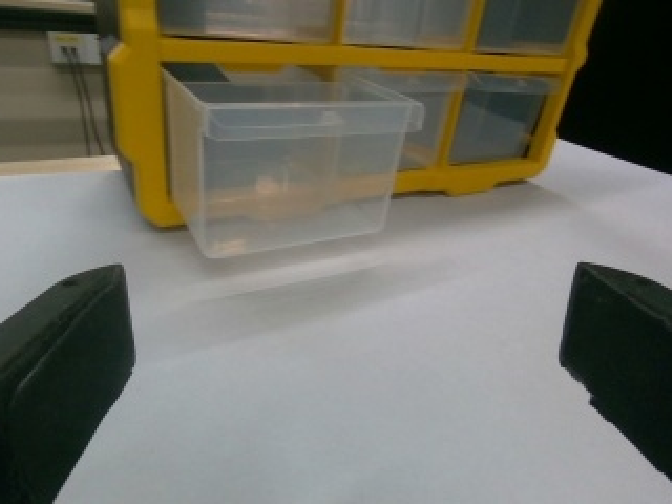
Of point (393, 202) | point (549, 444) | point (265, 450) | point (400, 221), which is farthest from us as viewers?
point (393, 202)

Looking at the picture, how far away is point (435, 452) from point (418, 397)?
0.027 m

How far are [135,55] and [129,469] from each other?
201mm

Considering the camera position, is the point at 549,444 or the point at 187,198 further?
the point at 187,198

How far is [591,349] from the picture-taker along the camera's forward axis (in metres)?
0.087

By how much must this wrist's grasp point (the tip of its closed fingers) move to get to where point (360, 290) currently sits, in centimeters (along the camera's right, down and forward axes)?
(1.3, 1.5, 15.5)

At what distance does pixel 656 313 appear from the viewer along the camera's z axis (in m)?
0.075

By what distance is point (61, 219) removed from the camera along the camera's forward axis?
291mm

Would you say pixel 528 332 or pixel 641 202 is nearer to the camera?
pixel 528 332

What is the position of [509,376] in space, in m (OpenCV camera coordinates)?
(0.083, 0.060, 0.226)

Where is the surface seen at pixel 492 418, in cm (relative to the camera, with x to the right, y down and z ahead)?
(6.7, 7.2, 20.2)

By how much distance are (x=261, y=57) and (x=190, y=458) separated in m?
0.226

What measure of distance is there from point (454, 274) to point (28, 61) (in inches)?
50.23

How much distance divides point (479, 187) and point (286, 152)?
26.4 centimetres

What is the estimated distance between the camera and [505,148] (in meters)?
0.453

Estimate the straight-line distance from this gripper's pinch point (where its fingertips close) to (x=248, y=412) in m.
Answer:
0.098

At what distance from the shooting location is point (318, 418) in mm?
187

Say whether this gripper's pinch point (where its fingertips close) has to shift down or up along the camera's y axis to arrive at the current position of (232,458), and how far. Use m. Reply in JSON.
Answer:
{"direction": "down", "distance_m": 0.069}

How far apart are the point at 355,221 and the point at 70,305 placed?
208 millimetres

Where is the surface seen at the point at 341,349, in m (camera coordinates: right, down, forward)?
(0.002, 0.048, 0.225)

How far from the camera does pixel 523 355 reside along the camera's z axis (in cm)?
24.1

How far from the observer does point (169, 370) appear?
0.639 feet

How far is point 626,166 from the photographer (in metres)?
0.577

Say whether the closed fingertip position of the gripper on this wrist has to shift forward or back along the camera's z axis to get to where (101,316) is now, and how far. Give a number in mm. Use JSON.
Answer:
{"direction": "back", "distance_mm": 38}

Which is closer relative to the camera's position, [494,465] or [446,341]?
[494,465]

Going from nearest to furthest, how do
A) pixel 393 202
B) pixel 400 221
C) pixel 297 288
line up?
pixel 297 288 → pixel 400 221 → pixel 393 202

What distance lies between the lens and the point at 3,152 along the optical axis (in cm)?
116.5
